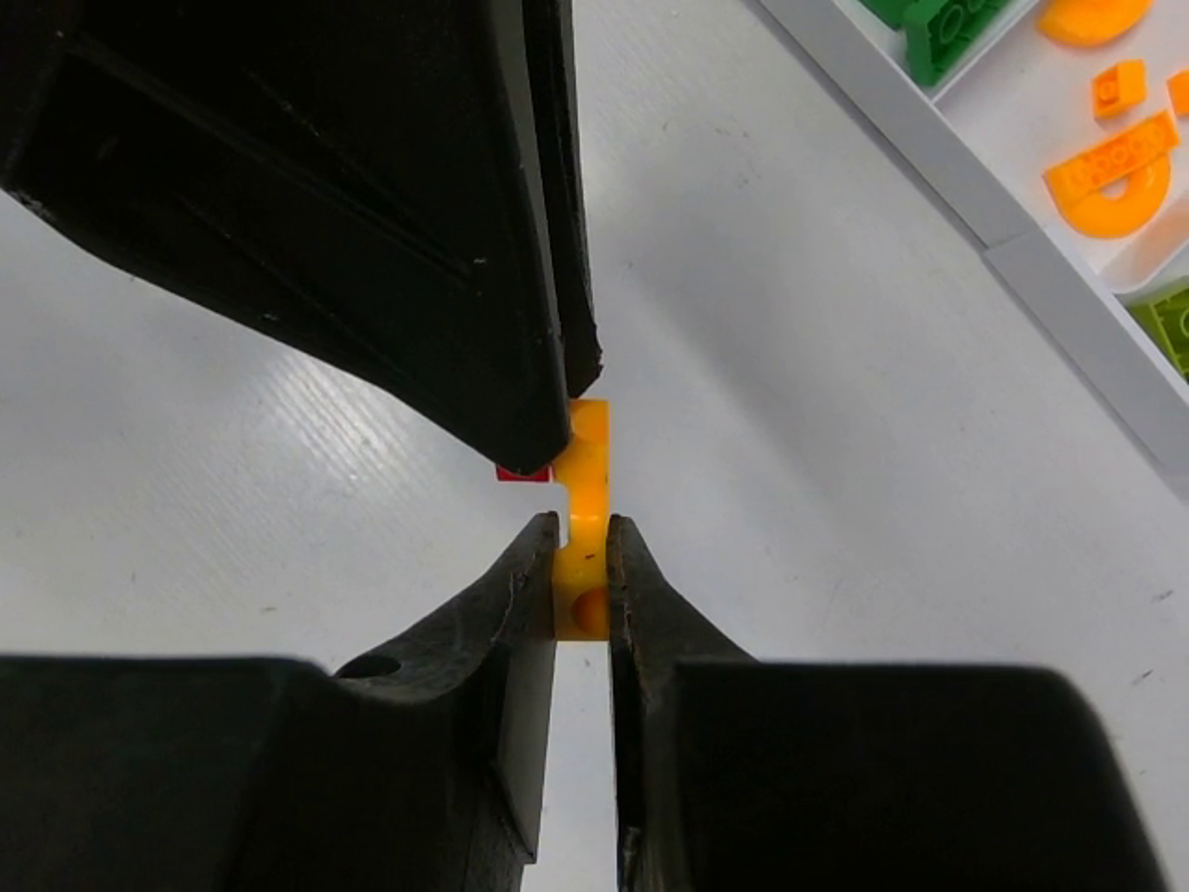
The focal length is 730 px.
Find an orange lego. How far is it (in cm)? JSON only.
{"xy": [1121, 88], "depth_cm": 28.3}
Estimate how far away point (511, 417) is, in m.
0.117
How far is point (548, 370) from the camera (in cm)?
11.1
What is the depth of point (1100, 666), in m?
0.315
